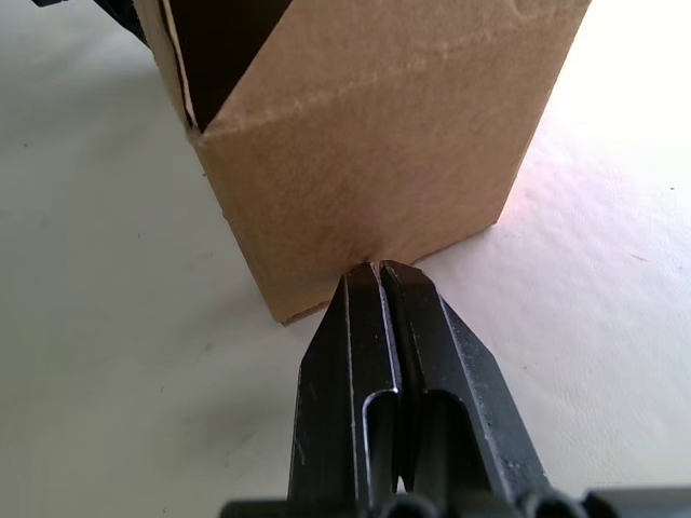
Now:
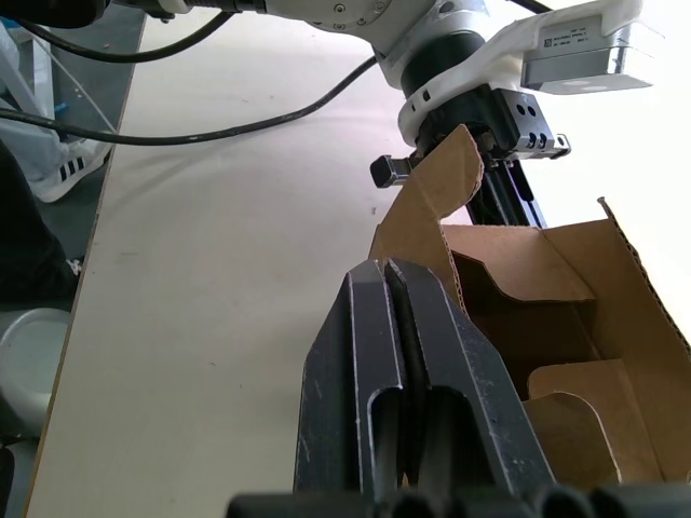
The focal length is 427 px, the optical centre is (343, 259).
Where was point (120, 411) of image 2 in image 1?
out of view
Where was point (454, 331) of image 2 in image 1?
on the gripper
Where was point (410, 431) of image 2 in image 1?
on the gripper
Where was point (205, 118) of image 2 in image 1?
out of view
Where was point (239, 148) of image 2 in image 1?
out of view
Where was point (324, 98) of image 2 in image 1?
out of view
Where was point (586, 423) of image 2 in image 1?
on the gripper
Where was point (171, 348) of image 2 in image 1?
out of view
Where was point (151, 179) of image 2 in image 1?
out of view
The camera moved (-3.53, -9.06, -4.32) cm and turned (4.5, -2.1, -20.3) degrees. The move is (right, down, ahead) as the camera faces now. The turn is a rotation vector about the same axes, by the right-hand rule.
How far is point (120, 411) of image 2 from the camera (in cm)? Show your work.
Same point in image 1: out of view, so can't triangulate
Depth ~ 17.0 cm
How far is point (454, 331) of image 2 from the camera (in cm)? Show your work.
Same point in image 1: it moves with the camera, so can't triangulate
Depth ~ 6.7 cm
